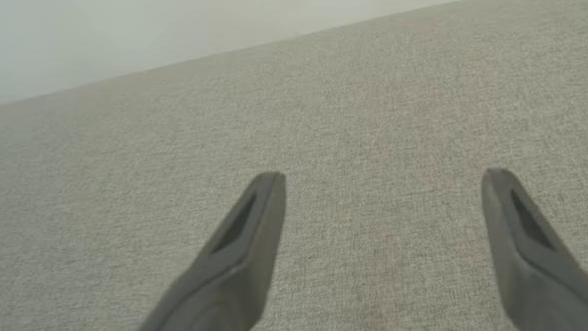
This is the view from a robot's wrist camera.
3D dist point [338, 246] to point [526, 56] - 17.5 cm
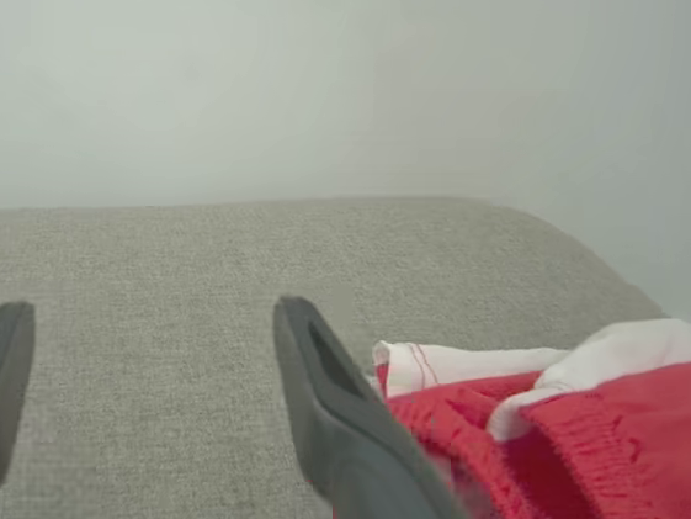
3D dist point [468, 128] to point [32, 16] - 36.6 cm
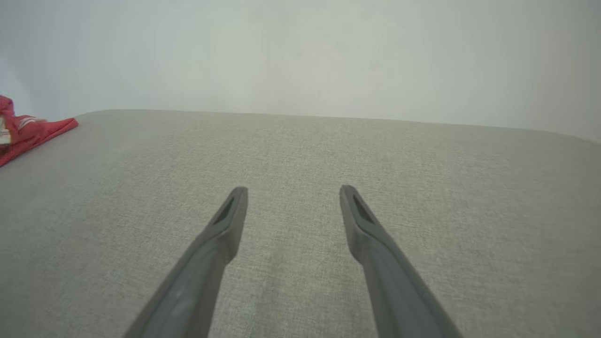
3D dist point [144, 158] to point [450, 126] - 44.4 cm
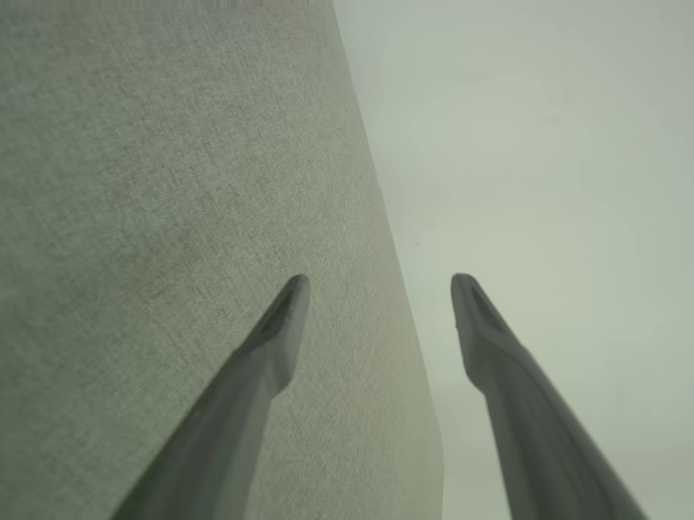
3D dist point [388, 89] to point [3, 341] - 58.0 cm
